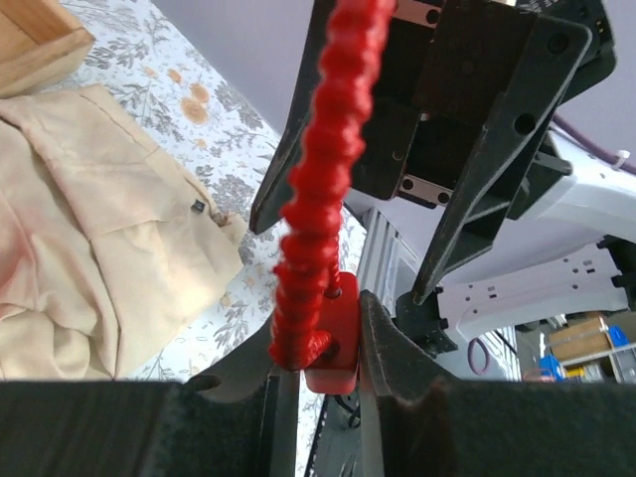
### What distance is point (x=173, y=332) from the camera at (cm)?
39.5 cm.

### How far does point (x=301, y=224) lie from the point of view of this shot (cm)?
6.1 cm.

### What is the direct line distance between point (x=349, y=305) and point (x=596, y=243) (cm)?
43.8 cm.

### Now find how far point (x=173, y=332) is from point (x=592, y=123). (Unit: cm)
64.3 cm.

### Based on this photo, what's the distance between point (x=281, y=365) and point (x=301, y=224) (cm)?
3.3 cm.

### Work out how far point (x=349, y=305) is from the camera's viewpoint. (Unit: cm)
12.2 cm.

